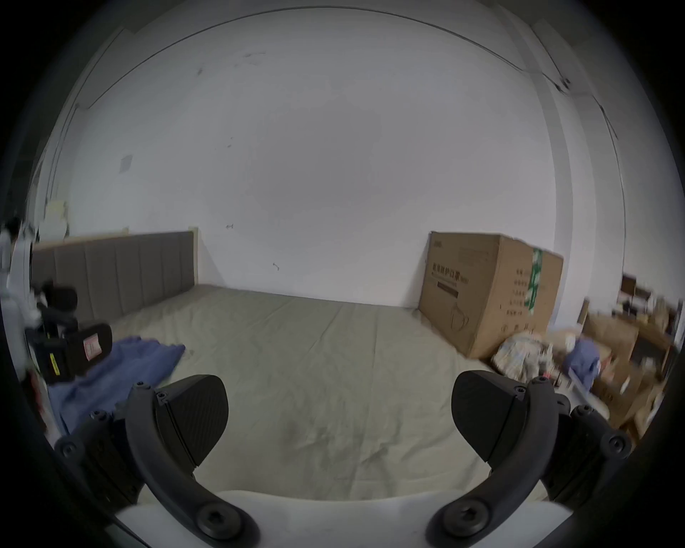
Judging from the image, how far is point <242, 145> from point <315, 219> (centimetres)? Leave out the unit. 71.8
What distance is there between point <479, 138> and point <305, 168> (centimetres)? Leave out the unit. 126.0
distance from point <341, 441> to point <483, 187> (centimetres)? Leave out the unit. 157.2
